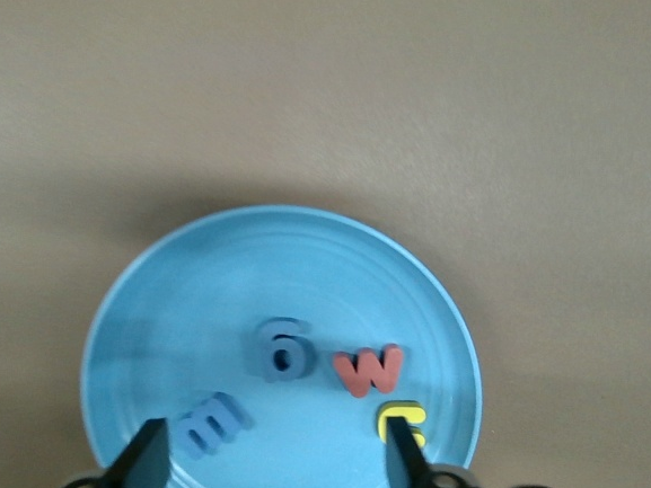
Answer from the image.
**Question:** Is the blue plate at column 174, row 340 leftwards compared to the claw?
**Answer:** Yes.

**Question:** Camera distance of the blue plate in centimetres? Answer in a sentence.
**Answer:** It's roughly 23.0cm from the lens.

